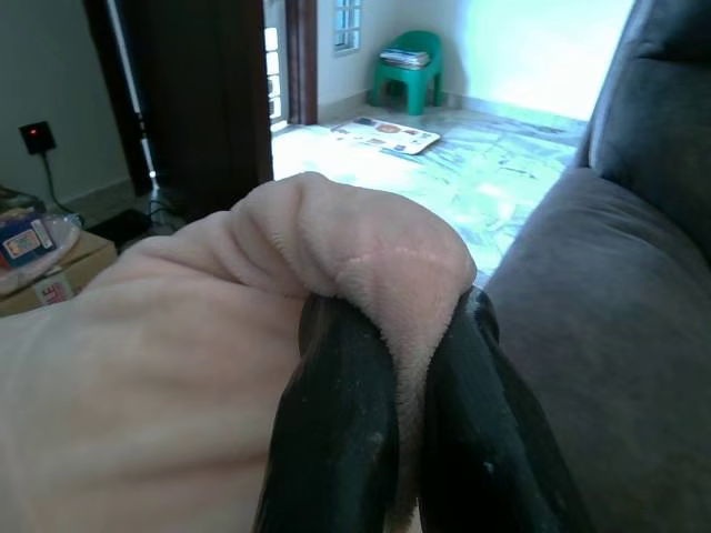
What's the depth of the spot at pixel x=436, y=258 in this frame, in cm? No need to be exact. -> 7 centimeters
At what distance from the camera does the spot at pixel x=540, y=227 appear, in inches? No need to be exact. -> 23 inches
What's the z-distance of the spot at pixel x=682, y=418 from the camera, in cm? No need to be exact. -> 33 centimeters
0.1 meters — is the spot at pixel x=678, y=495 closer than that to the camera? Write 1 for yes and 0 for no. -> 0
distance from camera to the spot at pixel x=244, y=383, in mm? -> 107 millimeters
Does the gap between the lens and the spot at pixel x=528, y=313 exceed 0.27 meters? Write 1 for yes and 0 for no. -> 1
